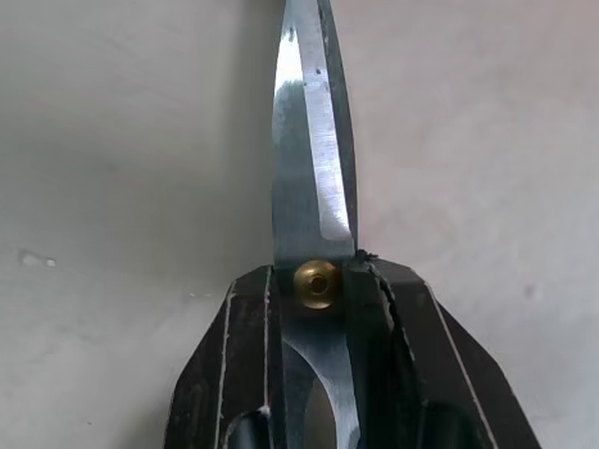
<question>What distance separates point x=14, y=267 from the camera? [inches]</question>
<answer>3.8 in</answer>
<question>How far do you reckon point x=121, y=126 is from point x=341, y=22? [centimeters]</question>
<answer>4.9 cm</answer>
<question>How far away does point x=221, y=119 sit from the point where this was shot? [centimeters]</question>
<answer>10.1 cm</answer>
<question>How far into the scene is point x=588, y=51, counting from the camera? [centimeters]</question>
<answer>10.8 cm</answer>
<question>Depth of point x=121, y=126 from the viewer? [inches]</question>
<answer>3.9 in</answer>
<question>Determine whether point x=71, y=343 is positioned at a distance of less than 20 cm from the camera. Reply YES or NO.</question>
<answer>YES</answer>
